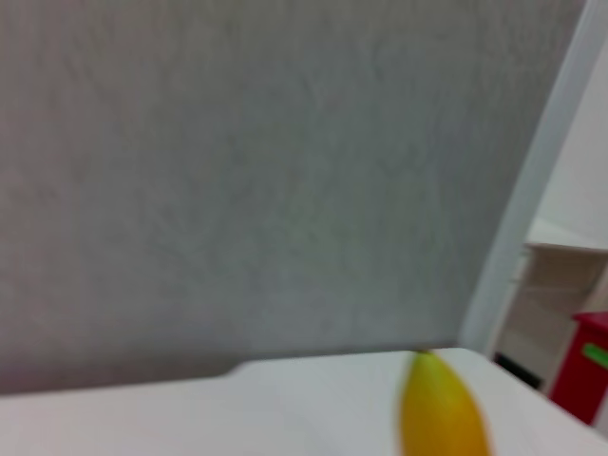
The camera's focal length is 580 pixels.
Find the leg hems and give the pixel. Not visible
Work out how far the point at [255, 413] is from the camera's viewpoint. 518 mm
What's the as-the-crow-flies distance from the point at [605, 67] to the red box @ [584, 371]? 980 mm
